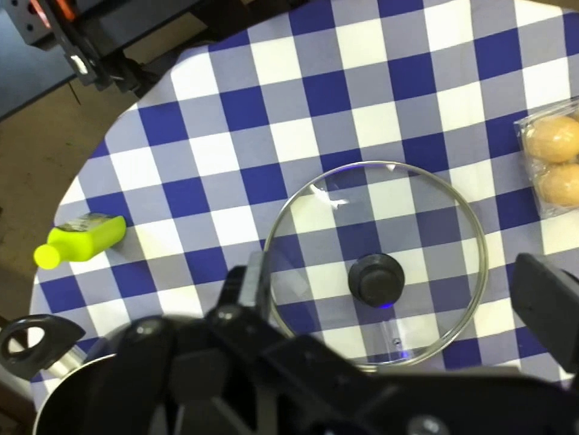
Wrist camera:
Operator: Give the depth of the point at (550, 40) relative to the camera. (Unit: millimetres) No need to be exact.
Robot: 426 mm
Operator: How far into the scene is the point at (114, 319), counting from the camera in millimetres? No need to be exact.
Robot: 541 mm
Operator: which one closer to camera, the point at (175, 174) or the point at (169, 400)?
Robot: the point at (169, 400)
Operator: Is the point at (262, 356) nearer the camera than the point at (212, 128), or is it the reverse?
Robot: the point at (262, 356)
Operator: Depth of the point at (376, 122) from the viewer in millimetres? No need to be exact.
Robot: 458 mm
